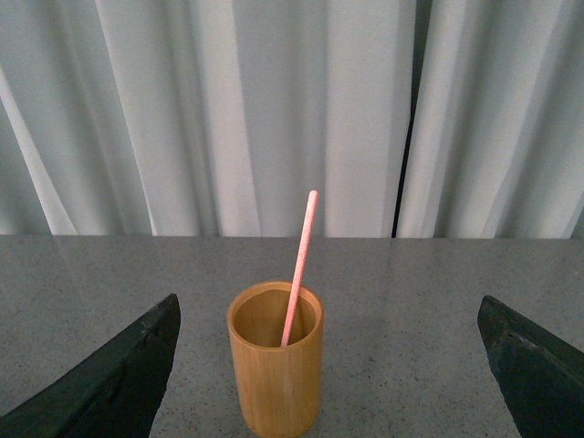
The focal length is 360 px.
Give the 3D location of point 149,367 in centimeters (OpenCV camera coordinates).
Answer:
(-3.3, 3.3, 8.3)

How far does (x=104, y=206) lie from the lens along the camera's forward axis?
2.214 feet

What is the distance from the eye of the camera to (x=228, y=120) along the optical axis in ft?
1.786

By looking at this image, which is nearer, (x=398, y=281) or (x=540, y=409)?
(x=540, y=409)

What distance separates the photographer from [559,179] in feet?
1.939

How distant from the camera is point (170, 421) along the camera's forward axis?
356 millimetres

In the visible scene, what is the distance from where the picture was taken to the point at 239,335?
0.941 feet

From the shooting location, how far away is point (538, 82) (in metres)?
0.498

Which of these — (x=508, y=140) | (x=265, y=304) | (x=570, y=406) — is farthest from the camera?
(x=508, y=140)

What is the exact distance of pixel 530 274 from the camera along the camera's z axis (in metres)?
0.554

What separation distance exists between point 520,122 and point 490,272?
0.227m

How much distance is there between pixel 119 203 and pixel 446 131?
0.598m

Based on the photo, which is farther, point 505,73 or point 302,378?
point 505,73

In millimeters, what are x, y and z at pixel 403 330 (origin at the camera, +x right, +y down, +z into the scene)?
(140, 135, 455)

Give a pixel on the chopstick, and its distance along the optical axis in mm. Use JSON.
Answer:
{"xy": [300, 265], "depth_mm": 324}

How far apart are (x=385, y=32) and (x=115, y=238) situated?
0.556m

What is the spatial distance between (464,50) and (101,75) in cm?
54.3

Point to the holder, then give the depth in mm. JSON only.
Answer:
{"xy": [275, 359], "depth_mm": 278}

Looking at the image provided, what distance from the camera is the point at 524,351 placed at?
0.081 meters
